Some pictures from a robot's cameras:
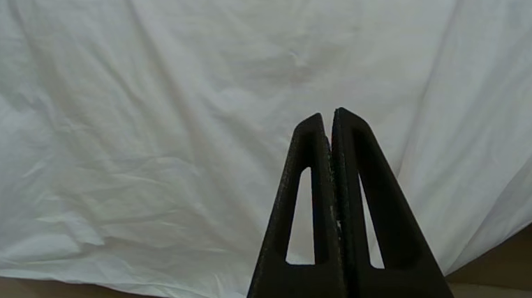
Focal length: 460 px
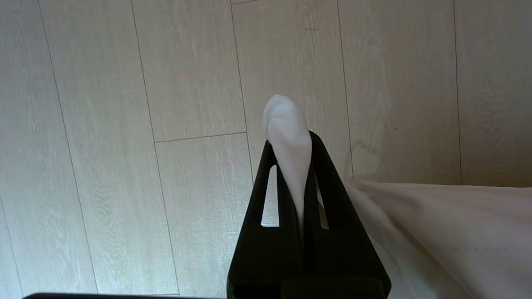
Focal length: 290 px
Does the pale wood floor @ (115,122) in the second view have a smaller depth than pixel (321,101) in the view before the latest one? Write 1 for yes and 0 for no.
0

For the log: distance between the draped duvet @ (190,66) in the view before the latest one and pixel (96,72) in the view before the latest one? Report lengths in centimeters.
10.7

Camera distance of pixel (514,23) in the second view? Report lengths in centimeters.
47.0

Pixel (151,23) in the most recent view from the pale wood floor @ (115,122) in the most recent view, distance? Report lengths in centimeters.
21.9

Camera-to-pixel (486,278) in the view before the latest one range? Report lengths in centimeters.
78.6

